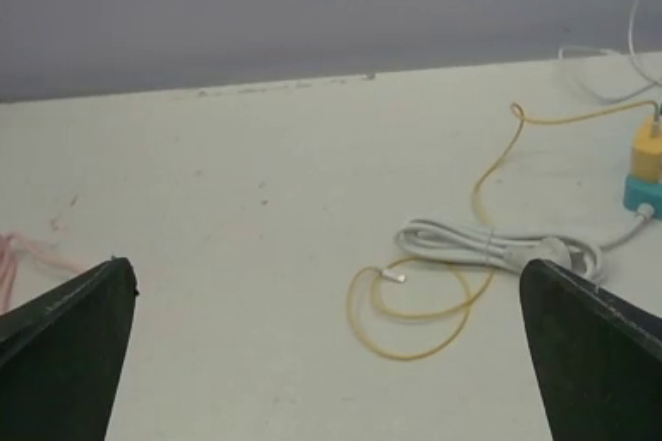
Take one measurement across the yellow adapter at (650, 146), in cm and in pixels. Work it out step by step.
Actual size ~ 5.5 cm
Edge pixels: (640, 179), (660, 117)
Apparent size = sqrt((660 - 640)**2 + (179 - 117)**2) = 65 px
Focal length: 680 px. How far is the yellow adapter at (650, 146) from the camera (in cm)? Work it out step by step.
Distance from the camera = focal length * actual size / apparent size = 680 * 5.5 / 65 = 57.5 cm
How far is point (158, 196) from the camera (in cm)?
78.1
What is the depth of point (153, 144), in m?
0.852
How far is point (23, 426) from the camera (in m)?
0.097
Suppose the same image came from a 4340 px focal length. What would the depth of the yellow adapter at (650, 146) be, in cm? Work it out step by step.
Distance from the camera = focal length * actual size / apparent size = 4340 * 5.5 / 65 = 367.2 cm
